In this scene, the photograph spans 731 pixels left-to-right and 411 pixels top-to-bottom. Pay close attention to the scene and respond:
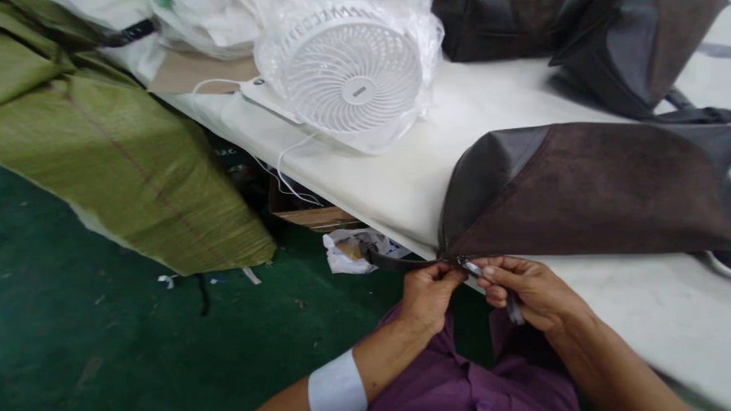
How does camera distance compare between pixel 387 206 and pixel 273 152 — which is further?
pixel 273 152

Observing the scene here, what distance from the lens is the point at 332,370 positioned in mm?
263

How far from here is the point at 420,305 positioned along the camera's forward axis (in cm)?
28.3

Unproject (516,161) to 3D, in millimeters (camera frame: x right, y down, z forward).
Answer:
(157, -61, 251)

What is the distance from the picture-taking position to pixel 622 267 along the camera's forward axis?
284 mm

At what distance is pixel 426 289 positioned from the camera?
0.969ft

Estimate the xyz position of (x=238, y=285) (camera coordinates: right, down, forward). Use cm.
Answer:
(-55.9, 47.5, 120.7)

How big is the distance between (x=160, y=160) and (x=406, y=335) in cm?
76.2

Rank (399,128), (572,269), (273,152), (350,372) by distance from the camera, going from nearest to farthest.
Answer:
1. (350,372)
2. (572,269)
3. (399,128)
4. (273,152)

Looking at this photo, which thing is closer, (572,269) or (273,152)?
(572,269)

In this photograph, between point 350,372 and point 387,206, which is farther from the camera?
point 387,206

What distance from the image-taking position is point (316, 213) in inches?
35.29

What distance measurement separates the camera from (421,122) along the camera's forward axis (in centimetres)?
44.2

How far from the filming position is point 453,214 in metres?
0.290

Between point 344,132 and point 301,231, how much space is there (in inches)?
38.20

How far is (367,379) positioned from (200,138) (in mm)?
777

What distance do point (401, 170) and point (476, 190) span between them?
14.4 cm

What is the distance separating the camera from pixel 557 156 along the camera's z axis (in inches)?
9.76

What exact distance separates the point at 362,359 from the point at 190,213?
809mm

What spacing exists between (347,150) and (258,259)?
962 mm

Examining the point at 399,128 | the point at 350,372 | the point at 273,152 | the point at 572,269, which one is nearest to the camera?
the point at 350,372

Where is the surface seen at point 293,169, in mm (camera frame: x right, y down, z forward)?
(-122, -84, 468)

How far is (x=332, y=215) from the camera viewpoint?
3.128 feet
